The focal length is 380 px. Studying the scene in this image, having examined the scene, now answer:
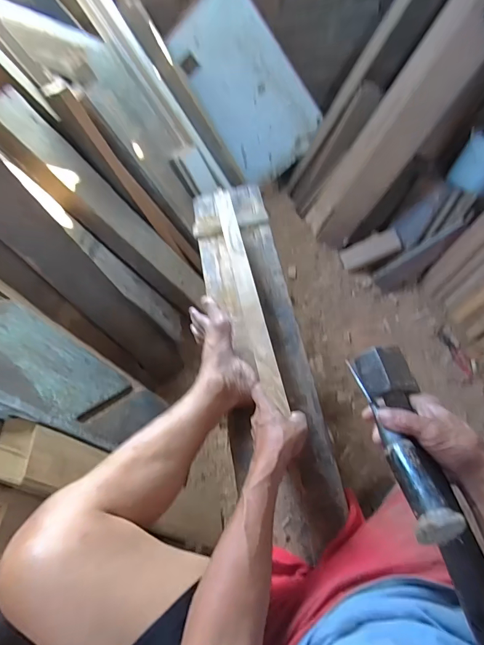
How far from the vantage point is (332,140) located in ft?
4.799

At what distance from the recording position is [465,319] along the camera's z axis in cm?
135.5

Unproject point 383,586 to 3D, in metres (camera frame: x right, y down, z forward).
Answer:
(0.171, 0.318, 0.453)

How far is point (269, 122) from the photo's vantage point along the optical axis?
1489 millimetres

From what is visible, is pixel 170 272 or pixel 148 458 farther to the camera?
pixel 170 272

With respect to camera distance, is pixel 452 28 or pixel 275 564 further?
pixel 452 28

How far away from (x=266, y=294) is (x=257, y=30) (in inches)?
39.69

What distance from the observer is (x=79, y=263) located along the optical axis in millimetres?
941

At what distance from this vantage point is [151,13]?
1.191 m

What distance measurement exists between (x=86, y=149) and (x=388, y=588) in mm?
1156

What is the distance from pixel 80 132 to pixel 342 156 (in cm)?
91.9

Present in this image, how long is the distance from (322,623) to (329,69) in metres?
1.689

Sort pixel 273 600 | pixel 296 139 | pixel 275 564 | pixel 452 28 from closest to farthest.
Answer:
pixel 273 600
pixel 275 564
pixel 452 28
pixel 296 139

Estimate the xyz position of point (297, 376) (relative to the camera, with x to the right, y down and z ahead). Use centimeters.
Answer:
(11.0, 10.9, 74.9)

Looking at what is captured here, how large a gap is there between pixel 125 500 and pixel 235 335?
1.348 feet

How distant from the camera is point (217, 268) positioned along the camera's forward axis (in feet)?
2.977

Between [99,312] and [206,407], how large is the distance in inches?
21.43

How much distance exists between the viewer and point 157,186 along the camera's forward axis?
3.996ft

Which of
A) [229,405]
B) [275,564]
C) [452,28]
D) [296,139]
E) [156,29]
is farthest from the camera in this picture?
[296,139]

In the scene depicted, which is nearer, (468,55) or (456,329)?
(468,55)

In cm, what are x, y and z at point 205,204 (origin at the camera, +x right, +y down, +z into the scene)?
(-9.9, -31.8, 101.4)

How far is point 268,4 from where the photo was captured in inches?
51.06

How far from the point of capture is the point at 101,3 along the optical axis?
1105 mm
